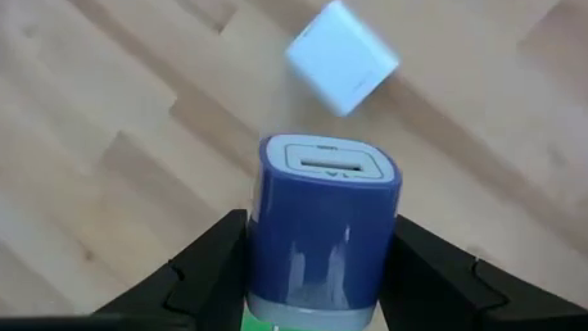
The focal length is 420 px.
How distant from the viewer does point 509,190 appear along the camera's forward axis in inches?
8.94

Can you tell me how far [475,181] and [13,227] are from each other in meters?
0.315

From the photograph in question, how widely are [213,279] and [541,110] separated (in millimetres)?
207

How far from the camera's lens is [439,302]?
0.070m

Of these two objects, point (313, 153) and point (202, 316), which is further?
point (313, 153)

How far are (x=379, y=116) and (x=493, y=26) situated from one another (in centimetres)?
7.1

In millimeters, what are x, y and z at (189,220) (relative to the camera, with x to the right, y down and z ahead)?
(-68, 35, 269)

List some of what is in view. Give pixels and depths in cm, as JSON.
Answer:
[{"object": "white cube", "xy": [343, 57], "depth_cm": 20.1}, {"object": "blue plug-in charger block", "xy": [328, 226], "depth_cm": 8.1}]

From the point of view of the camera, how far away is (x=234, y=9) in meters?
0.234

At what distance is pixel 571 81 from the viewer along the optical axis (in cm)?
21.0

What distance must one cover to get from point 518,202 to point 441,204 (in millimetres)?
39

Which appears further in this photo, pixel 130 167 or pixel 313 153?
pixel 130 167

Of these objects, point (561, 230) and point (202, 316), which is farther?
point (561, 230)

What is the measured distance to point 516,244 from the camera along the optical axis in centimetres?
23.2

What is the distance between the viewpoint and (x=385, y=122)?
0.232 metres

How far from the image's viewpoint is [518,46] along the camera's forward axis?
211 mm

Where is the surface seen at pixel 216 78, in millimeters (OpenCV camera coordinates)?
(-46, -51, 245)

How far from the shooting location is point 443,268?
7.2cm
